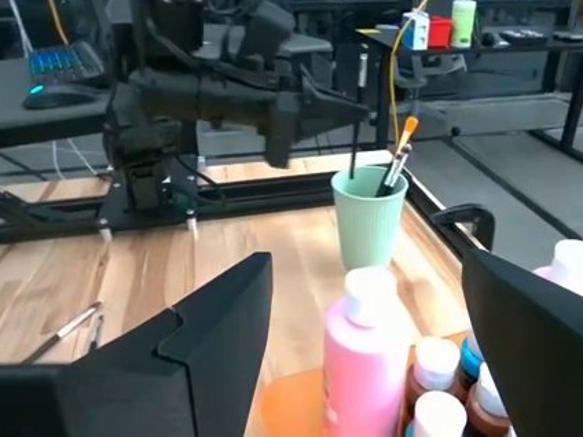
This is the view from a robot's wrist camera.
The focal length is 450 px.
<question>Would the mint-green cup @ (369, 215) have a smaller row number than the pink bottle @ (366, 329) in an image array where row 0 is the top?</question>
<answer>yes</answer>
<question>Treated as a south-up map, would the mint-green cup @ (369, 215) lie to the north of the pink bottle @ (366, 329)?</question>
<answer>no</answer>
